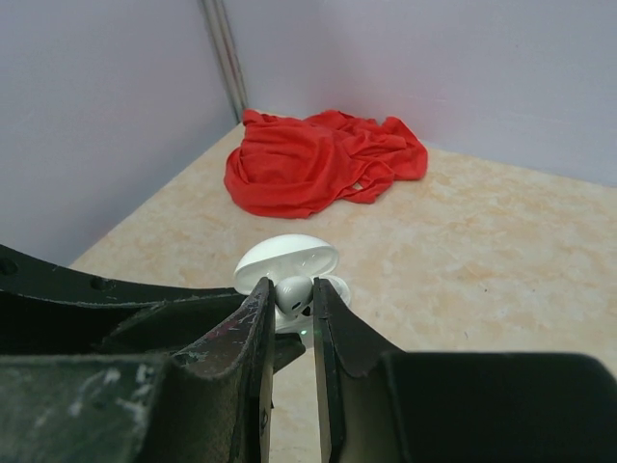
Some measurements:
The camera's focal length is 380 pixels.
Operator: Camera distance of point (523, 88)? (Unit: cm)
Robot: Maybe 55.5 cm.
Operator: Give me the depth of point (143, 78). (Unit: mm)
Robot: Depth: 679 mm.
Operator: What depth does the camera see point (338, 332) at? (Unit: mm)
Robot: Somewhere near 91 mm.
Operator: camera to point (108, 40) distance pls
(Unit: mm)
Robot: Close to 610 mm.
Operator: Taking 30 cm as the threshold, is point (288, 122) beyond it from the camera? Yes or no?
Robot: Yes.
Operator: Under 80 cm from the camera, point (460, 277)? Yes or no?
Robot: Yes.
